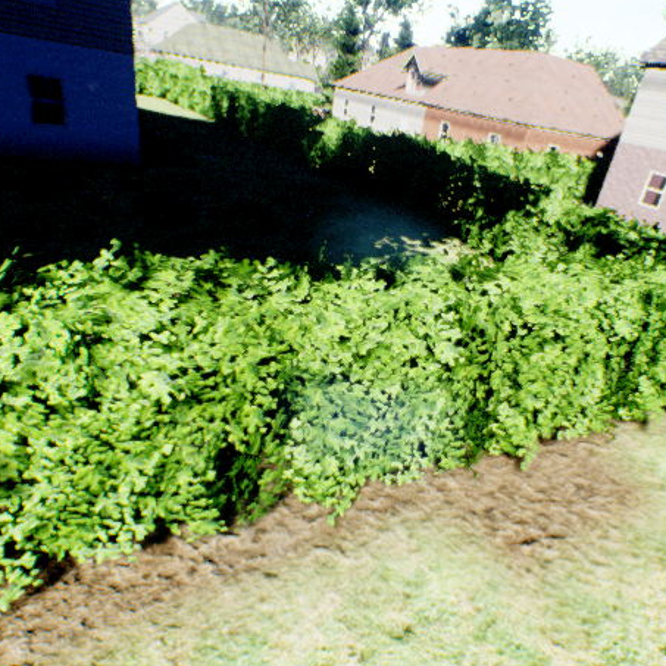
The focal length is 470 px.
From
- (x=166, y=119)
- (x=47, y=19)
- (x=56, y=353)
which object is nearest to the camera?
(x=56, y=353)

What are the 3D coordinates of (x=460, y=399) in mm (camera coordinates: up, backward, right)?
(-674, -4733, 1329)

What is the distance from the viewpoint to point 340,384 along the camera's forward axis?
424 centimetres

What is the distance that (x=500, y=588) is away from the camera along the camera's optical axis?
167 inches

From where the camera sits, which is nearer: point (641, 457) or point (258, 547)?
point (258, 547)

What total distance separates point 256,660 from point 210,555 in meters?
0.99

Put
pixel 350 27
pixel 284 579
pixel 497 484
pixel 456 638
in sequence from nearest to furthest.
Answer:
pixel 456 638 → pixel 284 579 → pixel 497 484 → pixel 350 27

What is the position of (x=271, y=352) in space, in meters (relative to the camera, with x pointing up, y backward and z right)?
(-0.14, -3.69, -0.45)

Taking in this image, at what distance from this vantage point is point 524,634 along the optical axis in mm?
3896

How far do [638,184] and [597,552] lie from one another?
22.4 metres

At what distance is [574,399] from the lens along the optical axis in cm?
552

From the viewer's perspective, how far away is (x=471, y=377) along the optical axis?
15.7 ft

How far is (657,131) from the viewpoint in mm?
20017

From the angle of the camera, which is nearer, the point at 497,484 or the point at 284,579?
the point at 284,579

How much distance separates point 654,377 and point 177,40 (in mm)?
75563

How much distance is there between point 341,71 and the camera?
46.4m

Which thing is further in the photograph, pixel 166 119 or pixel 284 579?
pixel 166 119

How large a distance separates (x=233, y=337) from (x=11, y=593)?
7.67 ft

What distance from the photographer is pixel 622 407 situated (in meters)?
6.60

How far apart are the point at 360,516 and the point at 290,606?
1.12 meters

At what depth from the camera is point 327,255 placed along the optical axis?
11.7 meters

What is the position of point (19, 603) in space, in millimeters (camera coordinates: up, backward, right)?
(-2025, -3854, -2322)

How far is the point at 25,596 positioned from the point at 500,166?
2332 cm
